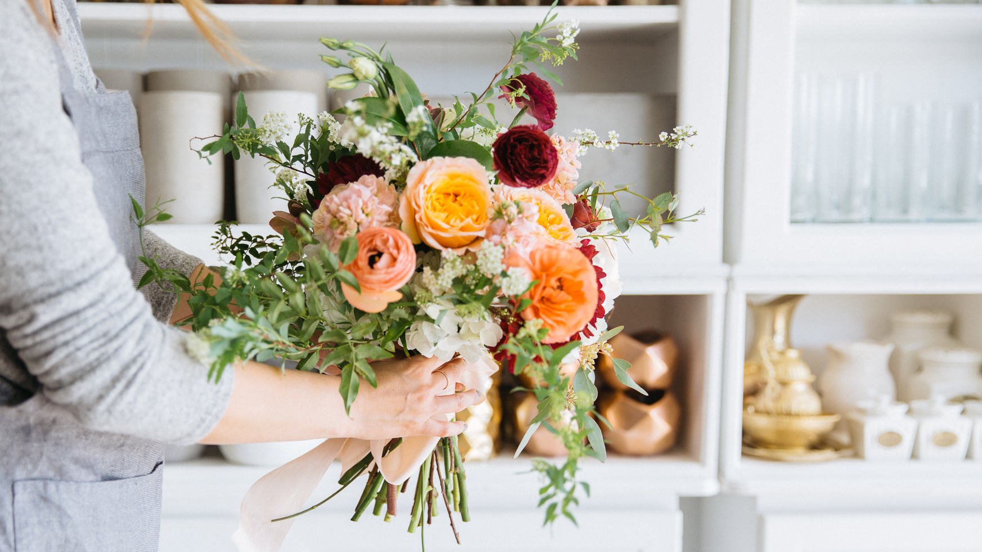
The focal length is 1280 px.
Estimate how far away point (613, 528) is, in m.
1.505
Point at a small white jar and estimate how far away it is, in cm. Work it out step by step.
Position in the image: (915, 340)
Edges: (897, 394), (934, 310)
Apparent span = √((934 - 897)² + (394 - 310)²) = 92 px
Physical span ≈ 11.9 cm
Depth = focal length · physical span / apparent span = 1280 · 11.9 / 92 = 165.6 cm
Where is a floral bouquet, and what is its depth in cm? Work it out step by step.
Position in the image: (429, 260)
Edges: (143, 283), (673, 201)
Apparent span = √((673 - 143)² + (283 - 201)²) = 536 px
Physical span ≈ 41.6 cm
Depth = focal length · physical span / apparent span = 1280 · 41.6 / 536 = 99.3 cm
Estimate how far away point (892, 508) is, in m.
1.531
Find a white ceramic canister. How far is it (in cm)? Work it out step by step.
Position in the image: (258, 167)
Edges: (247, 223), (285, 90)
Apparent span = √((285 - 247)² + (223 - 90)²) = 138 px
Physical span ≈ 15.8 cm
Depth = focal length · physical span / apparent span = 1280 · 15.8 / 138 = 146.6 cm
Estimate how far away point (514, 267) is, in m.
0.943
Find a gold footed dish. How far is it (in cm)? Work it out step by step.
Position in the image: (803, 453)
Edges: (743, 454), (853, 452)
Apparent span = √((853 - 743)² + (454 - 452)²) = 110 px
Physical span ≈ 13.3 cm
Depth = focal length · physical span / apparent span = 1280 · 13.3 / 110 = 154.8 cm
